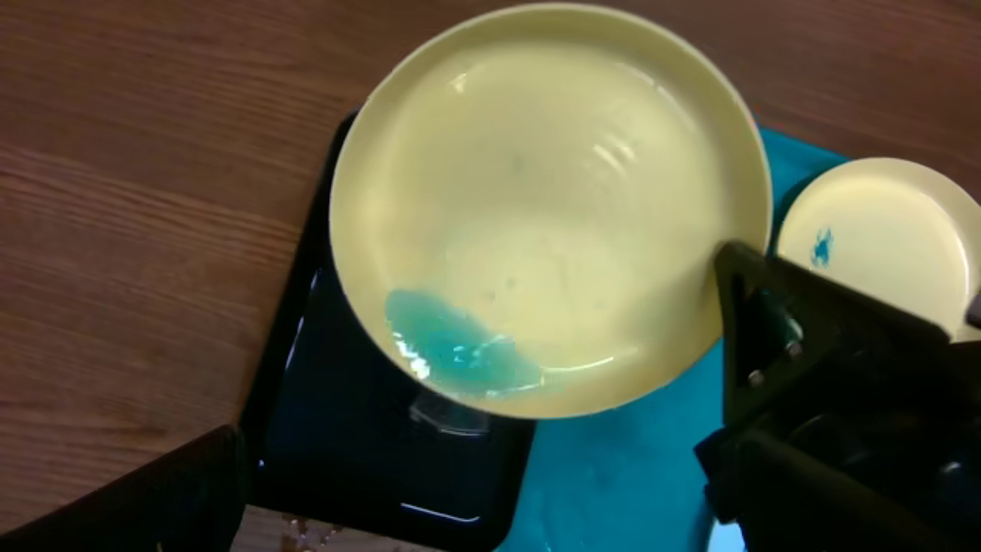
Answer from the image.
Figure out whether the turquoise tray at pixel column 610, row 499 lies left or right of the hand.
right

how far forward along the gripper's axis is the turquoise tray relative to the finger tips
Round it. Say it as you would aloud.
nineteen centimetres

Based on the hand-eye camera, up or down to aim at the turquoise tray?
down

